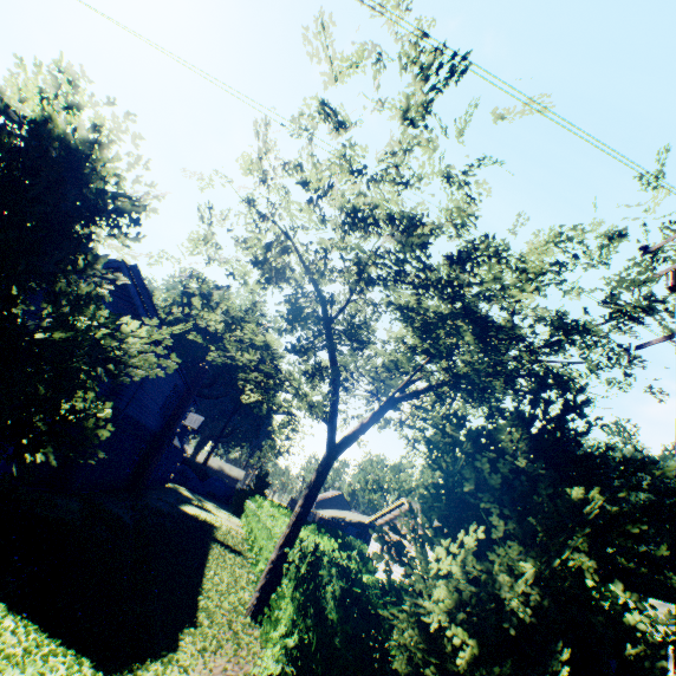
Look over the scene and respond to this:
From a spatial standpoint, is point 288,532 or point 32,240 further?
point 288,532

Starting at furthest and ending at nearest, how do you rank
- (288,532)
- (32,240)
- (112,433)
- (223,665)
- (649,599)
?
(649,599)
(112,433)
(288,532)
(223,665)
(32,240)

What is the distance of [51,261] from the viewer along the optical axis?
4759mm

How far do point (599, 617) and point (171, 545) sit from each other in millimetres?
15096

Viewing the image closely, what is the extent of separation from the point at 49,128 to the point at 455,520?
6.61m

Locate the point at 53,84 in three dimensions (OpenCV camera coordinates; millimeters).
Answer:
(-2806, -2495, 3709)

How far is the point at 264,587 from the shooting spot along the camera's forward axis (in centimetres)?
1091

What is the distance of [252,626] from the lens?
10083 millimetres

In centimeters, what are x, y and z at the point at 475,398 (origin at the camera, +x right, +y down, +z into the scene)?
(478, 214, 1324)

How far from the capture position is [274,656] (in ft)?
29.2

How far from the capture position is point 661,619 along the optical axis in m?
3.24

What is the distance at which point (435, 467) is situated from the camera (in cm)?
5329

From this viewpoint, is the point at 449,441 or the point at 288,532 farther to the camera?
the point at 288,532

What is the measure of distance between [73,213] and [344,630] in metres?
7.57

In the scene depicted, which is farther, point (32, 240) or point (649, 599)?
point (649, 599)

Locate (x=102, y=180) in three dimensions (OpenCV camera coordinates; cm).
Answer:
(-293, -195, 466)

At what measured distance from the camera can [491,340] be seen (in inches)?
438

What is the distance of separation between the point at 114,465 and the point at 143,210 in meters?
17.1

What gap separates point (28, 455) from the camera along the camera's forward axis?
16.8 feet

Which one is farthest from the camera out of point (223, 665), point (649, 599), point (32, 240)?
point (649, 599)

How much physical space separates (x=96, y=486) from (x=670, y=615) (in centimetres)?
2011

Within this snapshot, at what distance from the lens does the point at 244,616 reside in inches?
420

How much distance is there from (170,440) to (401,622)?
2384 cm
